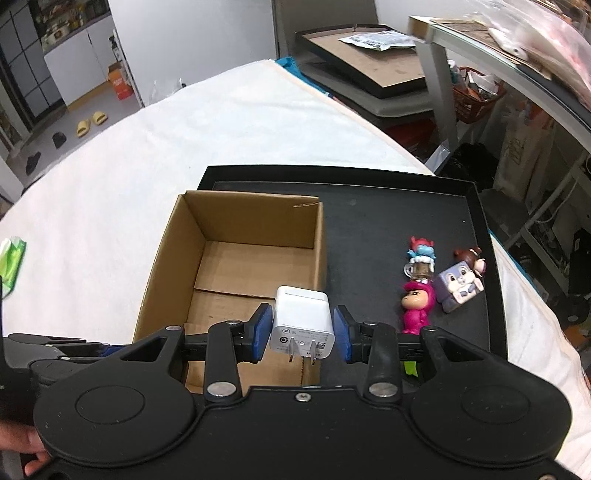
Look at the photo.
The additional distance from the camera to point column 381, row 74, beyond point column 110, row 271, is 265 millimetres.
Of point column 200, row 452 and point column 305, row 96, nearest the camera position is point column 200, row 452.
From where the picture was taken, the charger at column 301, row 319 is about 129 millimetres away.
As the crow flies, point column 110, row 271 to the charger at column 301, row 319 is 359 millimetres.
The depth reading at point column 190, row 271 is 301 millimetres.
